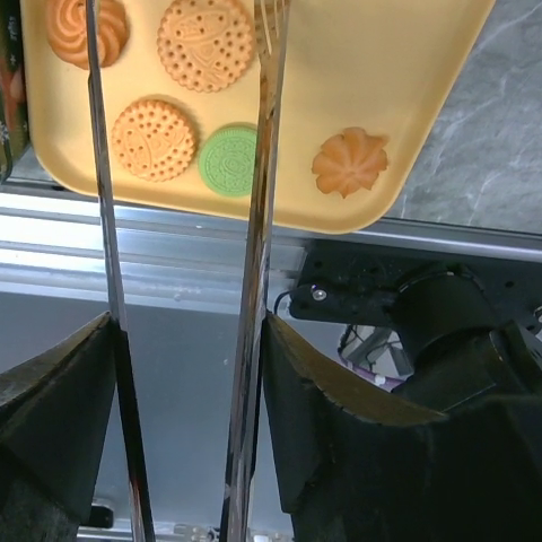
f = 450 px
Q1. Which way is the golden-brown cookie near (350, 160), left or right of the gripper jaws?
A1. To center on the golden-brown cookie near (350, 160), the arm must translate right.

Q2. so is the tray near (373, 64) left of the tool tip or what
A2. nope

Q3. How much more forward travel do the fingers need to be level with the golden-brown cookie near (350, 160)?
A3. The remaining forward travel before the fingers are even with the golden-brown cookie near (350, 160) is 0.133 m.

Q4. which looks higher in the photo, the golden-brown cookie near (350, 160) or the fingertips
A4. In the photo, the golden-brown cookie near (350, 160) appears higher than the fingertips.

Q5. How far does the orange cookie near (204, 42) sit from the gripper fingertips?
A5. The Euclidean distance from the gripper fingertips to the orange cookie near (204, 42) is 0.150 m.

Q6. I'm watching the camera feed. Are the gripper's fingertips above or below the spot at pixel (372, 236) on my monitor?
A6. In the shot, the gripper's fingertips are below the spot at pixel (372, 236).

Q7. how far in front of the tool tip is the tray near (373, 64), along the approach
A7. In the pointing direction, the distance still to close between the jaws and the tray near (373, 64) is 0.151 m.

